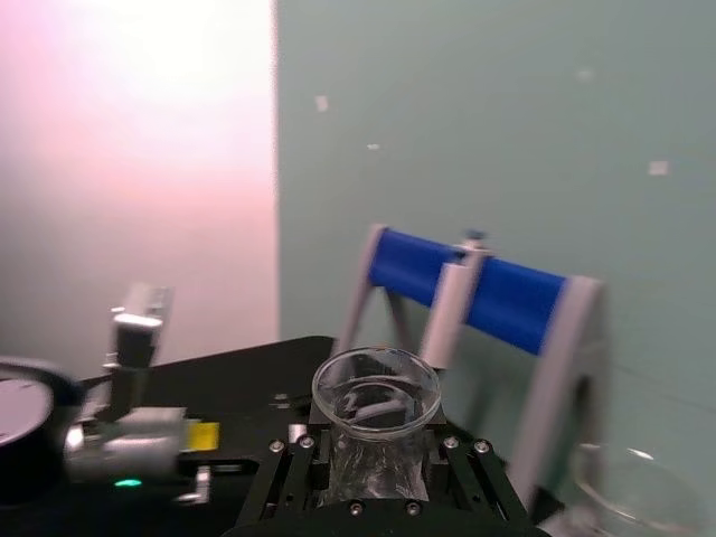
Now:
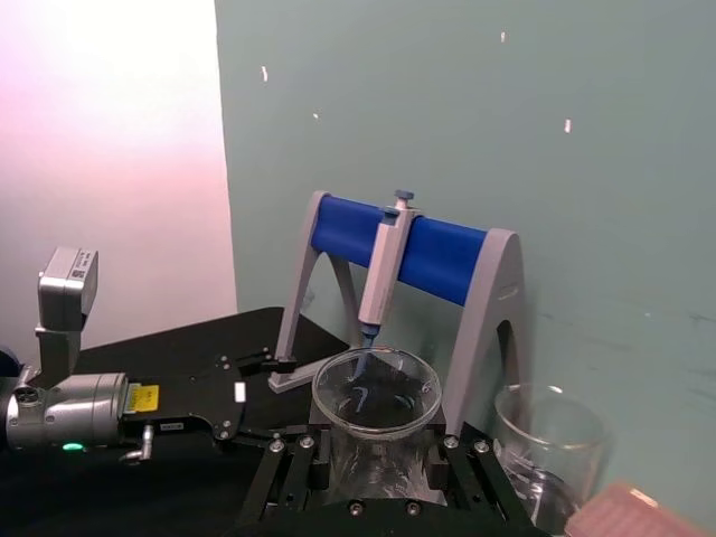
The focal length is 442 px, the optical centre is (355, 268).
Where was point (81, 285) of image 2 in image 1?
[155, 323]
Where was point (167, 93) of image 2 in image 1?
[226, 122]
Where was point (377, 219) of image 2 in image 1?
[442, 258]
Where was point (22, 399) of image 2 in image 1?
[86, 432]
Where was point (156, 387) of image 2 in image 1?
[215, 425]
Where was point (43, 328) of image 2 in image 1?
[116, 364]
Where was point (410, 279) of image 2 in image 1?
[480, 322]
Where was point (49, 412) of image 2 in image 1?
[109, 446]
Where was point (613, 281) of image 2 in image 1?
[711, 338]
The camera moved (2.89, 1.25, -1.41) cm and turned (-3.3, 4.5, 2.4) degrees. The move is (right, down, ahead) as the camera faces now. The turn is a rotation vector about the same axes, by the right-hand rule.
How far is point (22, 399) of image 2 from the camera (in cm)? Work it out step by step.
Match in image 1: (86, 432)
Lens distortion: small
Corrected for the turn = (86, 432) rotated by (3.3, -4.5, -2.4) degrees = (49, 423)
Parallax in x = 49 − 22 = 27 px
Pixels from centre = 49 − 355 = -306 px
Depth = (focal length × move right − pixels from centre × move ahead) / parallax = (442 × 2.89 − (-306) × (-1.41)) / 27 = (1277.38 − 431.46) / 27 = 845.92 / 27 = 31.3 cm
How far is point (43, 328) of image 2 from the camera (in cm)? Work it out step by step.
Match in image 1: (116, 364)
Lens distortion: small
Corrected for the turn = (116, 364) rotated by (3.3, -4.5, -2.4) degrees = (76, 352)
Parallax in x = 76 − 43 = 33 px
Pixels from centre = 76 − 355 = -279 px
Depth = (focal length × move right − pixels from centre × move ahead) / parallax = (442 × 2.89 − (-279) × (-1.41)) / 33 = (1277.38 − 393.39) / 33 = 883.99 / 33 = 26.8 cm
